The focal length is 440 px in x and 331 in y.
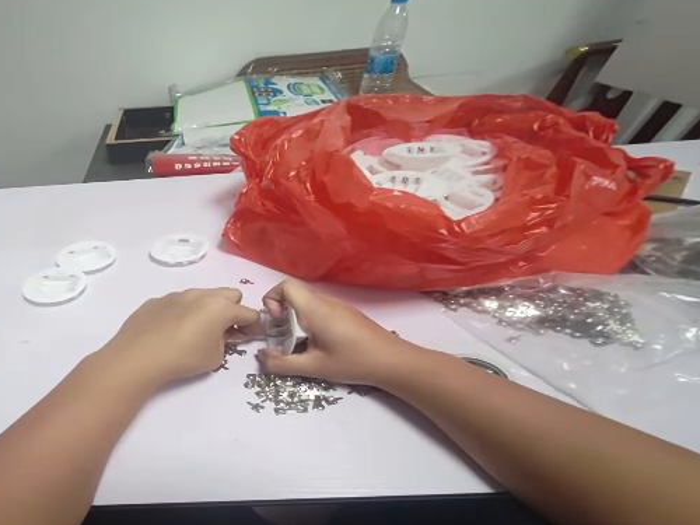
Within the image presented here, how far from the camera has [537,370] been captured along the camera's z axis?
16.25 inches

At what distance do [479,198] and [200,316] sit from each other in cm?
30.2

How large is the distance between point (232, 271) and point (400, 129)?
11.87 inches

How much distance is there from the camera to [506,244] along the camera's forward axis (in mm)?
390

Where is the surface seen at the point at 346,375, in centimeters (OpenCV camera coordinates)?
(0.0, 10.9, 32.9)

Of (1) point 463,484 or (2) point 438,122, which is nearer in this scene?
(1) point 463,484

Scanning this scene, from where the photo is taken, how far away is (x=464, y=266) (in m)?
0.43

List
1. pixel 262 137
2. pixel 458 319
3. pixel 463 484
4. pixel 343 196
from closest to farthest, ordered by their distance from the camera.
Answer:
pixel 463 484 < pixel 343 196 < pixel 458 319 < pixel 262 137

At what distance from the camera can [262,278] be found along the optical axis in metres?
0.47

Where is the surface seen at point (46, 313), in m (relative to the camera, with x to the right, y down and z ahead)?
(-0.289, 0.059, 0.366)

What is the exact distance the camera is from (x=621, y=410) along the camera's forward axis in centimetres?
38.9

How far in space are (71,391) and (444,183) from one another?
0.44 metres

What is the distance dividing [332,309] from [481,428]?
0.14 m

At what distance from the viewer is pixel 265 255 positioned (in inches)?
18.99

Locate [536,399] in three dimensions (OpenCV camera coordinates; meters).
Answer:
(0.106, 0.110, 0.302)

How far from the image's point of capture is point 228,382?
33.5cm

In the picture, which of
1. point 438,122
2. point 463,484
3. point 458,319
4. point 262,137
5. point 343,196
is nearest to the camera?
point 463,484

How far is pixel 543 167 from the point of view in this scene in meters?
0.50

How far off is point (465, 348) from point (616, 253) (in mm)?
174

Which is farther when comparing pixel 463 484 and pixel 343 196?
pixel 343 196

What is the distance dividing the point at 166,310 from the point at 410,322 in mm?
233

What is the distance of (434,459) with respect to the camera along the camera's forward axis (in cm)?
31.5

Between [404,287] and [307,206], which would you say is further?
[404,287]
